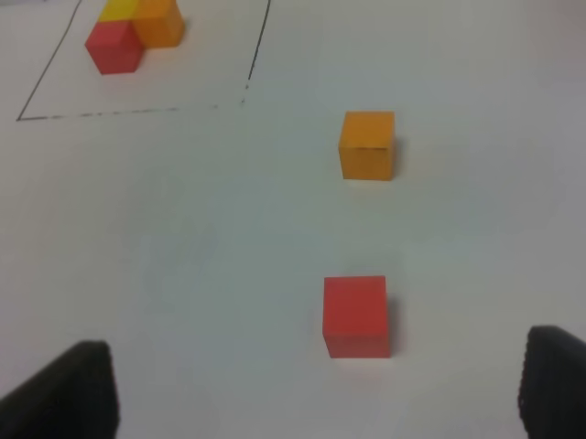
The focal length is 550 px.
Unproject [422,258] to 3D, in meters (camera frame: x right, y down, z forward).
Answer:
(0.098, 0.026, 0.409)

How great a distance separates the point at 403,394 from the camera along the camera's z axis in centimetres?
35.0

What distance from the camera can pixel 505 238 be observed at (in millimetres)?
407

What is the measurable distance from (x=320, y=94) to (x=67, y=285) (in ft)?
0.956

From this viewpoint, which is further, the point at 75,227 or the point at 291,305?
the point at 75,227

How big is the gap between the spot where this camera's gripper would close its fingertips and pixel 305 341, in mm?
270

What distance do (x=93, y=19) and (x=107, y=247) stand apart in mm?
382

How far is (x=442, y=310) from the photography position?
0.380m

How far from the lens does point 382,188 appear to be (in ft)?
1.503

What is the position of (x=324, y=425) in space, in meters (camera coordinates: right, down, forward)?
(0.021, 0.127, 0.347)

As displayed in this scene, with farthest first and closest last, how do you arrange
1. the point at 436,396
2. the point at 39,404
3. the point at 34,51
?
the point at 34,51 → the point at 436,396 → the point at 39,404

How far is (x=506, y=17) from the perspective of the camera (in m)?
0.567

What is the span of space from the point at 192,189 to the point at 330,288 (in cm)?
19.0

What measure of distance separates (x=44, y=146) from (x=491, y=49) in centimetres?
45.7

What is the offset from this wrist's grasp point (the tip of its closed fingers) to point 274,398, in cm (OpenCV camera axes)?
(-1.6, 8.4, 24.4)

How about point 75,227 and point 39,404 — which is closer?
point 39,404

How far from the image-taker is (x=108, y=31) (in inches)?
23.52

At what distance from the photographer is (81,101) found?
1.996 feet

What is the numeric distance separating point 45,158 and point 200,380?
30.9 centimetres

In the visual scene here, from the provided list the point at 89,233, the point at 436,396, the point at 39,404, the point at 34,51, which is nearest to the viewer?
the point at 39,404

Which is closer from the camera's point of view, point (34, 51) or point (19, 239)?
point (19, 239)

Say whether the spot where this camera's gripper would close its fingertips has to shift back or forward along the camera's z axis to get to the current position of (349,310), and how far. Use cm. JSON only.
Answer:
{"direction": "forward", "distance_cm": 23.2}

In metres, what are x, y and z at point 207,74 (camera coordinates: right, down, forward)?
(-0.090, -0.161, 0.600)

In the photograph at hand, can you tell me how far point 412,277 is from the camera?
401 mm

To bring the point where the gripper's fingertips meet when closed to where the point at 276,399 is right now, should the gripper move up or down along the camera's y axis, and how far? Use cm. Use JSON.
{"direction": "down", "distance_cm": 8.5}

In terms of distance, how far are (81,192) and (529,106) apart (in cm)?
41.1

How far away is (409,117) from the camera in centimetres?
50.4
